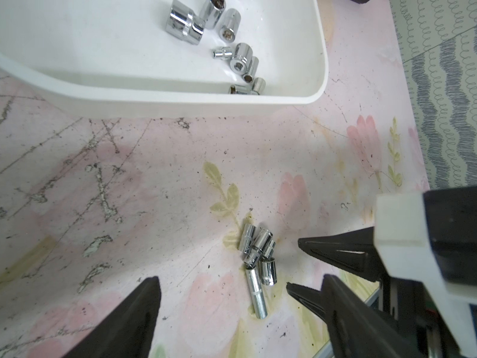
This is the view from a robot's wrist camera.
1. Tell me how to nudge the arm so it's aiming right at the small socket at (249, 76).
0.9 centimeters right / 7.8 centimeters up
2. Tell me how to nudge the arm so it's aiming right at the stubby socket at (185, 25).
5.0 centimeters left / 11.9 centimeters up
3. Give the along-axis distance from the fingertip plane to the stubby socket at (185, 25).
15.7 centimeters
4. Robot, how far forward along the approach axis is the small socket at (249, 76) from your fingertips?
17.6 centimeters
